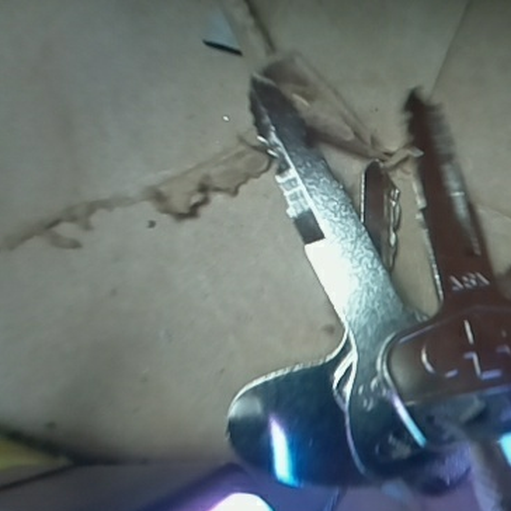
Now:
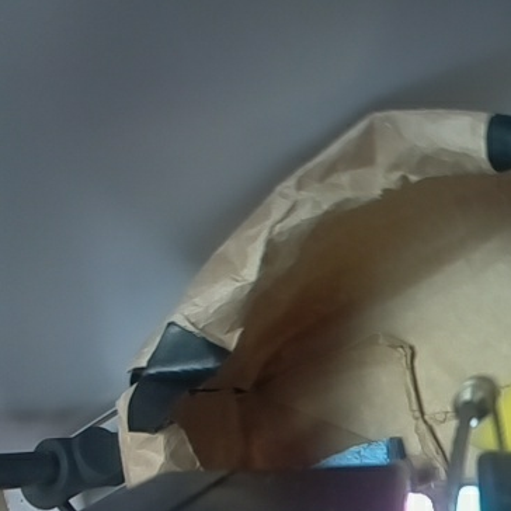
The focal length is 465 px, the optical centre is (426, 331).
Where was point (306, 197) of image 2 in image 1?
out of view
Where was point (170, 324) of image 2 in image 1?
out of view
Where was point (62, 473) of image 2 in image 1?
out of view
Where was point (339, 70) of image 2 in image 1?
out of view
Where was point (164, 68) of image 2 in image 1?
out of view
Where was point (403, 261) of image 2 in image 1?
out of view
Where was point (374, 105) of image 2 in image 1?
out of view
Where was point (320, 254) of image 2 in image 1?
out of view
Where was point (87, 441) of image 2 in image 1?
out of view
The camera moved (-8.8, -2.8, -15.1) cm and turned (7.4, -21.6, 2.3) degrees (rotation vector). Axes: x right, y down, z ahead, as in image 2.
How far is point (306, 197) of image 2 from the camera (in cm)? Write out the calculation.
In image 1: out of view, so can't triangulate
Estimated depth ≈ 16.9 cm
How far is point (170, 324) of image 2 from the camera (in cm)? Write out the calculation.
In image 1: out of view, so can't triangulate
Estimated depth ≈ 16.3 cm
